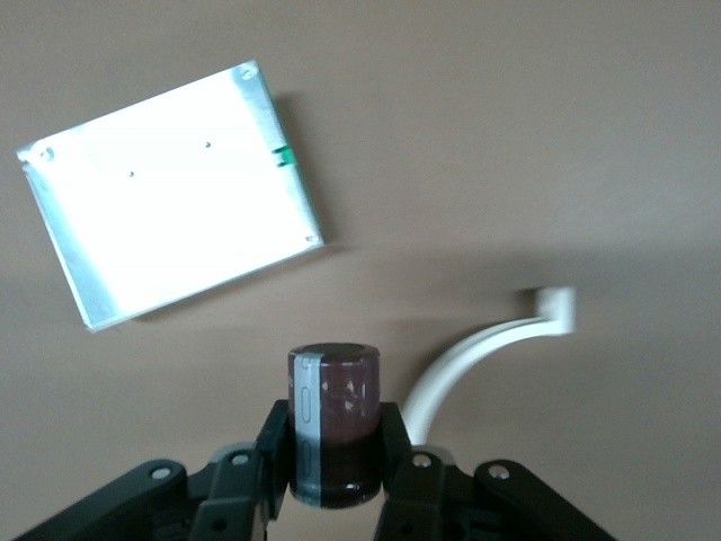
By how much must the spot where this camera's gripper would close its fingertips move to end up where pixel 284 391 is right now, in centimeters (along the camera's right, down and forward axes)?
(-3.8, 0.8, 10.0)

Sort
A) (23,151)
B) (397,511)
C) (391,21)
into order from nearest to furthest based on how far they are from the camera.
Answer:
(397,511)
(23,151)
(391,21)

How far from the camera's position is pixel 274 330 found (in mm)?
262

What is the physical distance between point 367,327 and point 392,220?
0.065 meters

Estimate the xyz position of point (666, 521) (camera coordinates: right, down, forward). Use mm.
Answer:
(186, 151, 267)

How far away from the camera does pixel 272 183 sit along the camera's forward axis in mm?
219

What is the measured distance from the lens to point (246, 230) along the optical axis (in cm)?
22.1

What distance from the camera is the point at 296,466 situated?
0.133 m

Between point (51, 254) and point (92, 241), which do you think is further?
point (51, 254)

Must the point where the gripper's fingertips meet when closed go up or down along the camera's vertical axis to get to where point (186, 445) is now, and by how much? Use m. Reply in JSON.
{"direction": "down", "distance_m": 0.042}

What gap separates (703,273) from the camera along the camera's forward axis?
258 millimetres

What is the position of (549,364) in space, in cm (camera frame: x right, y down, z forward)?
(11.1, 5.4, 26.2)

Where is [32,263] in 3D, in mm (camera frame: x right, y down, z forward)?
(-200, -7, 261)

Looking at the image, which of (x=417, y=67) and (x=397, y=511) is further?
(x=417, y=67)

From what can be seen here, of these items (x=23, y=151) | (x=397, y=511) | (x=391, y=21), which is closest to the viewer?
(x=397, y=511)

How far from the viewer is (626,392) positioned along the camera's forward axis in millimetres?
262

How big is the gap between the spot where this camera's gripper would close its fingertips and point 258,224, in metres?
0.113

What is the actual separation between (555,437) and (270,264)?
0.199 m

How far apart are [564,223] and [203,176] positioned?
20.4 centimetres

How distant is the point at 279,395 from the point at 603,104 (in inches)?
10.13

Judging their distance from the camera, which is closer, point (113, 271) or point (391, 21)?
point (113, 271)

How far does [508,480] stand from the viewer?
107 mm

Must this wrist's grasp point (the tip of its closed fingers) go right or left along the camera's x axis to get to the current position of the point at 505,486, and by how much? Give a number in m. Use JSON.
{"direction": "right", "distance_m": 0.044}

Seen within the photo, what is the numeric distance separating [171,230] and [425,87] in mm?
162

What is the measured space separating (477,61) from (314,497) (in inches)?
9.47

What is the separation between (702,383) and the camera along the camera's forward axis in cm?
26.2

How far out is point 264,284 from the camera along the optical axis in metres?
0.261
